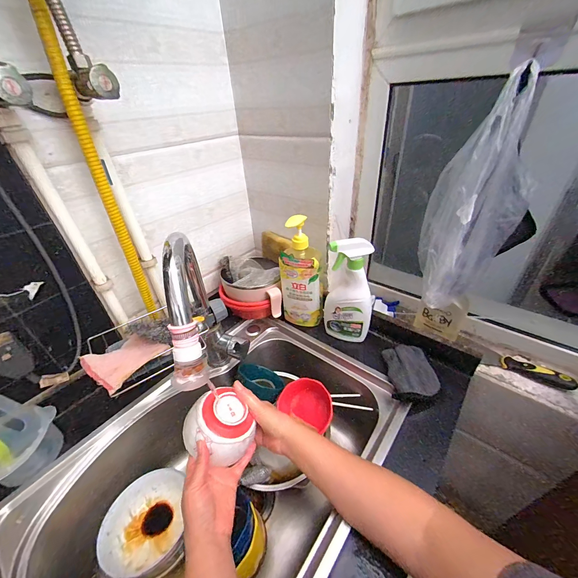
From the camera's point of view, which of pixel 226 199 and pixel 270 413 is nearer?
pixel 270 413

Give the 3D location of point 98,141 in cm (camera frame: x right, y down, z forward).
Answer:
(-29.5, -22.9, 41.9)

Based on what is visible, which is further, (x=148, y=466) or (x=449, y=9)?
(x=148, y=466)

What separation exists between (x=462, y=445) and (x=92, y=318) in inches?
34.32

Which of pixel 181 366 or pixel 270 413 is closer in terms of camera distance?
pixel 181 366

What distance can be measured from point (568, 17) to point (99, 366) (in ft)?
2.60

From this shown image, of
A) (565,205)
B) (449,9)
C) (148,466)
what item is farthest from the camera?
(565,205)

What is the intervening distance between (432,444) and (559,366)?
0.32m

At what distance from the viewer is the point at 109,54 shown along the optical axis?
418 millimetres

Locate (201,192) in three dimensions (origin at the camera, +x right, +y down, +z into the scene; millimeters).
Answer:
(-203, -222, 625)

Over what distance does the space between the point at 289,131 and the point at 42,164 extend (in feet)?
1.39

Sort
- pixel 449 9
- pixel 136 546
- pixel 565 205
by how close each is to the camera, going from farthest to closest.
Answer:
pixel 565 205 > pixel 136 546 > pixel 449 9

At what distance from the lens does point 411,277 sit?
790 millimetres

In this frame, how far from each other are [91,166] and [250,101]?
354 mm

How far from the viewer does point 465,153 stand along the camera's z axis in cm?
42.5

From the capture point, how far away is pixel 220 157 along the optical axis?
2.067 ft

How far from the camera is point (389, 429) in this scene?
45.8 centimetres

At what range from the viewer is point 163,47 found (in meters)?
0.48

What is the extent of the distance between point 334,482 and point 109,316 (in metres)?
0.50

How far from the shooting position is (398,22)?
448mm

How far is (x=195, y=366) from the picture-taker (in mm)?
304

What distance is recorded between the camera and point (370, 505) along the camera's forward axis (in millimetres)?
328

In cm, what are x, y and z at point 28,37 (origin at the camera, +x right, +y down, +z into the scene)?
(-34.2, -33.0, 35.5)
